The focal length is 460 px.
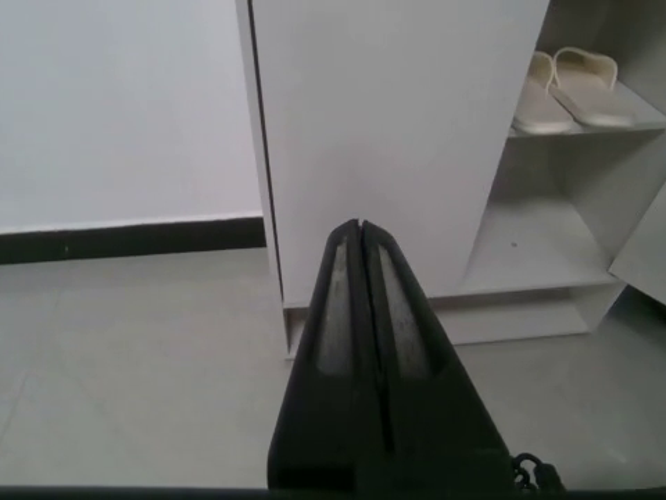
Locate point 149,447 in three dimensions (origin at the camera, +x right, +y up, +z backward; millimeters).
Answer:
(-278, -299, -664)

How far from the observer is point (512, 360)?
78.7 cm

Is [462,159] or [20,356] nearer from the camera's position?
[462,159]

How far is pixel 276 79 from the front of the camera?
428 mm

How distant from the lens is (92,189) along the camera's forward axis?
81.3 cm

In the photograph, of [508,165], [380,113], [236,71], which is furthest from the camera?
[508,165]

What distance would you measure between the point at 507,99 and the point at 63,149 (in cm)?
70.2

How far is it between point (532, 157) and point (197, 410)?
30.00 inches

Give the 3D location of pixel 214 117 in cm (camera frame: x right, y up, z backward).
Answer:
(-20.0, 22.2, -75.0)

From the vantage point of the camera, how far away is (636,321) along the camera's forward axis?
2.776 feet

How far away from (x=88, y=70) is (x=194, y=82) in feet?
0.523

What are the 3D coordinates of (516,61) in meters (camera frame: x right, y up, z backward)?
(0.181, 0.186, -0.447)

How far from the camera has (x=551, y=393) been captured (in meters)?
0.748

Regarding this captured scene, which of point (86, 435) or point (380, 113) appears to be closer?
point (380, 113)

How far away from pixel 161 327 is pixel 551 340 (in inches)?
27.85

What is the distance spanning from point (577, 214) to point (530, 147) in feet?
0.558

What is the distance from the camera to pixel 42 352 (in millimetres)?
763

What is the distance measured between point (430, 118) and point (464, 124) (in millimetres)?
40

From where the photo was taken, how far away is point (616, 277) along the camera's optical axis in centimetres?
70.1

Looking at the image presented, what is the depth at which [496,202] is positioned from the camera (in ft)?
2.681

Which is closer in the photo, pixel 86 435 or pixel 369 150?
pixel 369 150

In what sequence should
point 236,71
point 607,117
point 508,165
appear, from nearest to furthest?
point 607,117 → point 236,71 → point 508,165

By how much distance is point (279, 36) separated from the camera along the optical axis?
1.318ft
